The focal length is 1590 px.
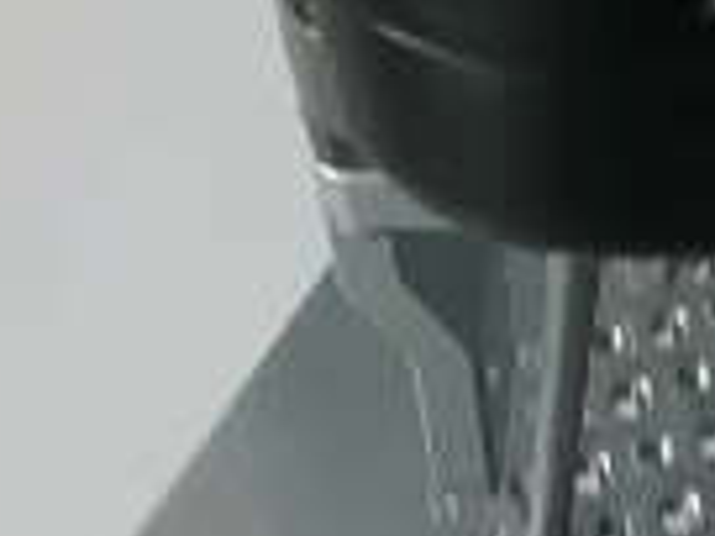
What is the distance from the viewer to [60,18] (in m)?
0.41

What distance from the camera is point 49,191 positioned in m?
0.37

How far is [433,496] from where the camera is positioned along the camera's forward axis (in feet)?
1.04

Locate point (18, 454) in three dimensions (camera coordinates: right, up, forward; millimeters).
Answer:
(-66, -37, 333)

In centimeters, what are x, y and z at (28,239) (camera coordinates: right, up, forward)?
(-6.9, 0.6, 36.5)

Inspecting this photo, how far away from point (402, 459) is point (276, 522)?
0.03 m

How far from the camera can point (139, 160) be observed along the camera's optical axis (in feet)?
1.24

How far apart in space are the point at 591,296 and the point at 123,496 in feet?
0.41

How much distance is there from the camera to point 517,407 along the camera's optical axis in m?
0.33

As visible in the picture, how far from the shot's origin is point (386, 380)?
335 mm

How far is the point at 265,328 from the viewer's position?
34.7 cm

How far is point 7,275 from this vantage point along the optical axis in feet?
1.18

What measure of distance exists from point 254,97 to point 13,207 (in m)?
0.06

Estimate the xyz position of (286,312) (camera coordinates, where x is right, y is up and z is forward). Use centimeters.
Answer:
(-1.5, -1.0, 34.9)

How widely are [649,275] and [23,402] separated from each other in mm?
132

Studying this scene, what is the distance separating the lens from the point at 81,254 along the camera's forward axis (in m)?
0.36

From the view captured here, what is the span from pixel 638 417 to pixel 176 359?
9.6 centimetres
